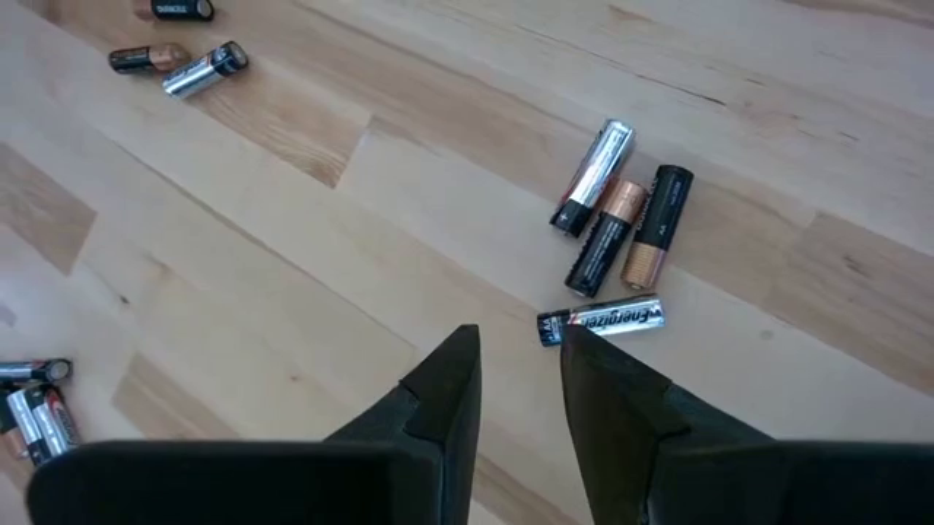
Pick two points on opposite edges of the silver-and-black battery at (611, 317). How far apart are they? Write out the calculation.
Real size ≈ 4.8 cm
Endpoints: (539, 331), (661, 309)
Apparent size = √((661 - 539)² + (331 - 309)²) = 124 px
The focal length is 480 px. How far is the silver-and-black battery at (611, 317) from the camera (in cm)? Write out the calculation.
Depth = focal length · real size / apparent size = 480 · 4.8 / 124 = 18.6 cm
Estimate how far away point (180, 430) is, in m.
0.26
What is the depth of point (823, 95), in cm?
17.9
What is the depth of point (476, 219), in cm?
21.8
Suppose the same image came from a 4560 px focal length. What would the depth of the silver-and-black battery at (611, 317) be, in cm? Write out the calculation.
Depth = focal length · real size / apparent size = 4560 · 4.8 / 124 = 176.5 cm
